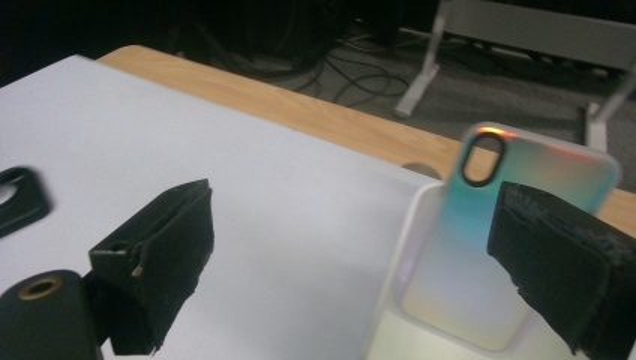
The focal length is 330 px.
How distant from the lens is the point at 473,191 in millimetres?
189

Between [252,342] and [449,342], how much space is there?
13.9 centimetres

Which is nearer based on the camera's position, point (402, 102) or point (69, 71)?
point (69, 71)

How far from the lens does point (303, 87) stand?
162.2cm

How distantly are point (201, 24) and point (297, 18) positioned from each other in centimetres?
42.6

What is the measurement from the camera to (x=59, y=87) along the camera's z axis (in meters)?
0.442

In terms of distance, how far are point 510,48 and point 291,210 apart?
2024mm

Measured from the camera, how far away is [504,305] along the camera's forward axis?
207 millimetres

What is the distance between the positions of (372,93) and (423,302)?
1455 mm

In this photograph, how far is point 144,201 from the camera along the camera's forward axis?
313 mm

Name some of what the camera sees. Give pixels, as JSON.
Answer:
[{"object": "iridescent case", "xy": [480, 248]}]

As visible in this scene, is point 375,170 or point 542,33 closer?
point 375,170

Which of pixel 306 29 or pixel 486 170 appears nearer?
pixel 486 170

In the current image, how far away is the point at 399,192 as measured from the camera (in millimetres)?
324

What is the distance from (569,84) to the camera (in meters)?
1.640

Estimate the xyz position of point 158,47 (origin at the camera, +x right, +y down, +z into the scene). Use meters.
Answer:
(-0.687, -0.570, 1.401)

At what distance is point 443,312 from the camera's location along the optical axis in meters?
0.227

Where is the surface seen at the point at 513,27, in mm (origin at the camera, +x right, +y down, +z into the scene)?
(827, -638, 1362)
